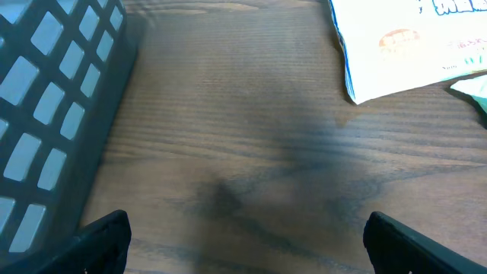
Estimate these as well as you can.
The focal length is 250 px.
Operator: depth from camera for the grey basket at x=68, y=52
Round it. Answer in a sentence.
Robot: I'd estimate 16 cm.
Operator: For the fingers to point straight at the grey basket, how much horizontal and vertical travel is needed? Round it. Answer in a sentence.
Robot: 12 cm left and 5 cm up should do it.
